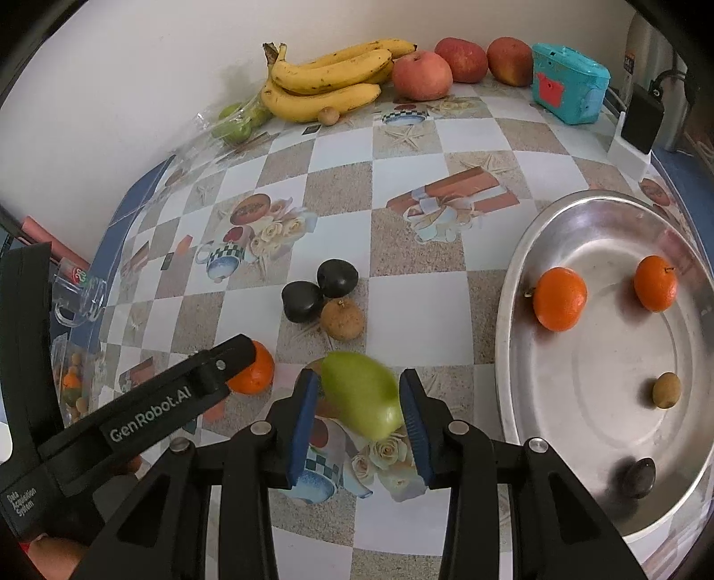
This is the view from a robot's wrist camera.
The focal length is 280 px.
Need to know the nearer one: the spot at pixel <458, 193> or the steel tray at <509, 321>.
steel tray at <509, 321>
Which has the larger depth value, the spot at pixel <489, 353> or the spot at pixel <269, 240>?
spot at pixel <269, 240>
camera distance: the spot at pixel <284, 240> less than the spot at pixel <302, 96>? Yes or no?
yes
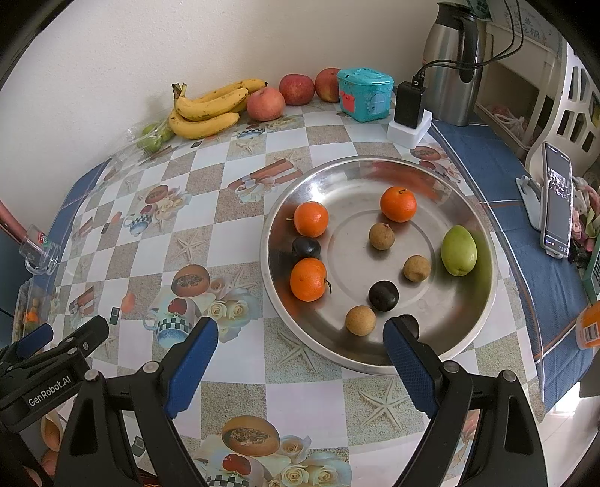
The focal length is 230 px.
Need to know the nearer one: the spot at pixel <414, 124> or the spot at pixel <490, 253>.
spot at pixel <490, 253>
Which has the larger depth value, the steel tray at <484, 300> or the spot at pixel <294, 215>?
spot at pixel <294, 215>
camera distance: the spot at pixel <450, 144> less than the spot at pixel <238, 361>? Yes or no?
no
